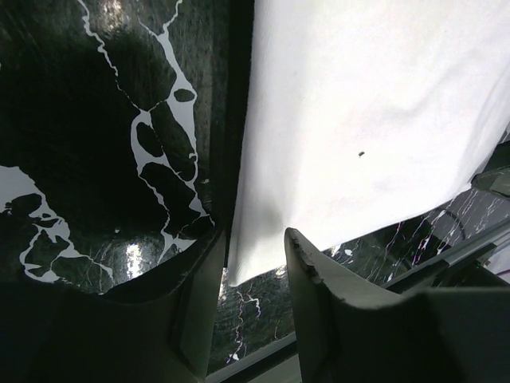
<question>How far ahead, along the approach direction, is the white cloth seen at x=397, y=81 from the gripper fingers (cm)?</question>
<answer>4.9 centimetres</answer>
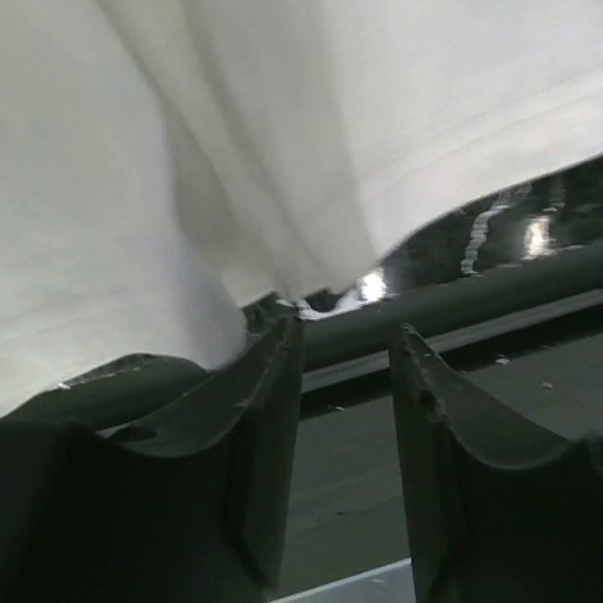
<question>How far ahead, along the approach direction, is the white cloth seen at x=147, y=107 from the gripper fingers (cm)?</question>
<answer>2.6 centimetres</answer>
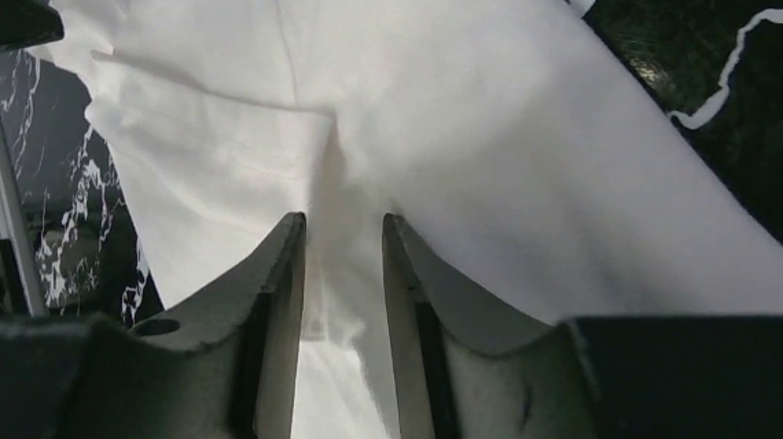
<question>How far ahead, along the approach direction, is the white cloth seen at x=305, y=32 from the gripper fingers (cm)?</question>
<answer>6.6 centimetres</answer>
